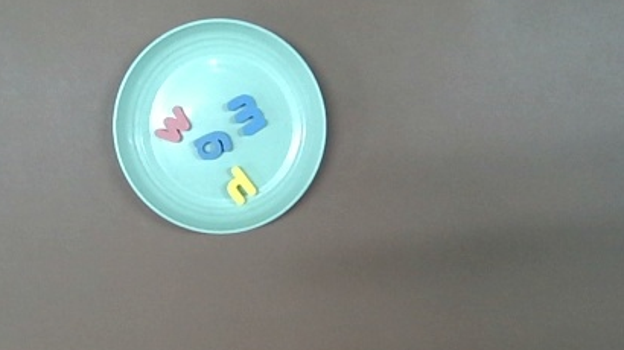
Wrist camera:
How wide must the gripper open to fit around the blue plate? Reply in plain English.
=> My estimate is 7.8in.
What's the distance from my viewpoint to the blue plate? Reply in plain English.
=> Approximately 22.5in.
